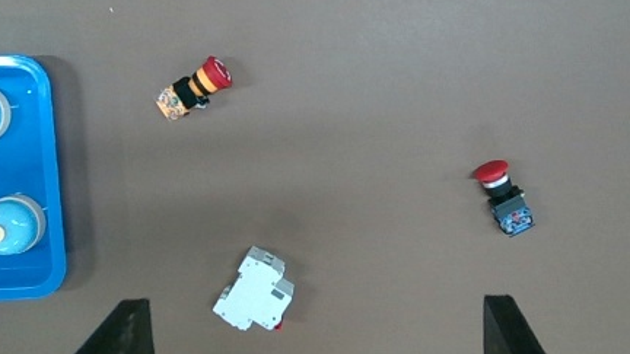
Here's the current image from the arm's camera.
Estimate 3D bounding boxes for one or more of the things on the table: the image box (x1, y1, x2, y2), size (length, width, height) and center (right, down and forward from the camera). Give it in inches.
- blue toy figure: [474, 160, 534, 236], [3.2, 1.5, 1.3], [8.1, 0.8, 24.2] in

